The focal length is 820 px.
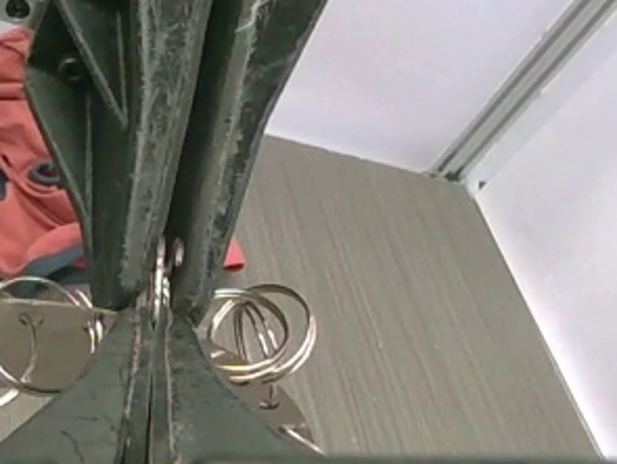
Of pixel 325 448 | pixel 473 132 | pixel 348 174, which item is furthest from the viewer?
pixel 473 132

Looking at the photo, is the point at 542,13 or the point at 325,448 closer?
the point at 325,448

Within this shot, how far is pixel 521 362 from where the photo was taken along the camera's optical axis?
892mm

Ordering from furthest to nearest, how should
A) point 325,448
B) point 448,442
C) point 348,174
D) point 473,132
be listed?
point 473,132
point 348,174
point 448,442
point 325,448

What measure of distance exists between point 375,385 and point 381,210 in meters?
0.26

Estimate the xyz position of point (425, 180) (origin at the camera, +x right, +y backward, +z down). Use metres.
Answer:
(0.138, -1.043, -0.063)

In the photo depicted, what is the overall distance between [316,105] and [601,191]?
0.32 meters

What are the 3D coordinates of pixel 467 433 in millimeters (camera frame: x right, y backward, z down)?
(140, -778, 183)

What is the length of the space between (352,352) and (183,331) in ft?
2.13

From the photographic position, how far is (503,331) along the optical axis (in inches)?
35.95

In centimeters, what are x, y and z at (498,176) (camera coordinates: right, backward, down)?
(23.1, -107.7, -6.9)

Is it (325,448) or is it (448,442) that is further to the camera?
(448,442)

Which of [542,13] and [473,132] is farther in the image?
[473,132]

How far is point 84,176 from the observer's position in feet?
0.57

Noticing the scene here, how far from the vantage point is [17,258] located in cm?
60.5

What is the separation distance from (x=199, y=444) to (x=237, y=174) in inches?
3.05

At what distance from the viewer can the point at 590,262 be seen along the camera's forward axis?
0.94 metres

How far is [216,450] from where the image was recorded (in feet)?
0.27

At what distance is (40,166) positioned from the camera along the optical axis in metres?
0.67

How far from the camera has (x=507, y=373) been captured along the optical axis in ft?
2.84

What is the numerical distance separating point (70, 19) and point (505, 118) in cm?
94.1

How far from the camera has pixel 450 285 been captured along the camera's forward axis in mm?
919
